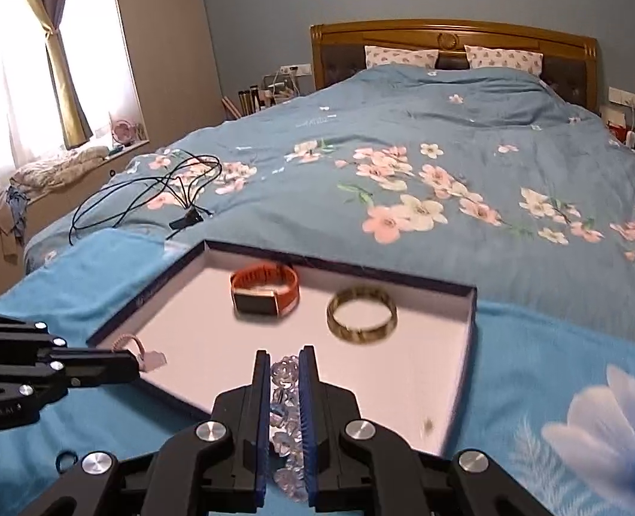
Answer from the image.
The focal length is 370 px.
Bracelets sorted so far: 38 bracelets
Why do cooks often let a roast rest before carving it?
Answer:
Resting helps the meat keep its juices when it is cut.
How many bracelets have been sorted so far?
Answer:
38 bracelets
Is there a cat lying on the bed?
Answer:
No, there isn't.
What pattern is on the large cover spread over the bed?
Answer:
It has pink and cream flowers with some green leaves on a blue-grey background.
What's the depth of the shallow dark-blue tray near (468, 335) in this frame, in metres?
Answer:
Looks like 0.26m.
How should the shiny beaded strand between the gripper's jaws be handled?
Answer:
Gently, without pulling or squeezing hard.
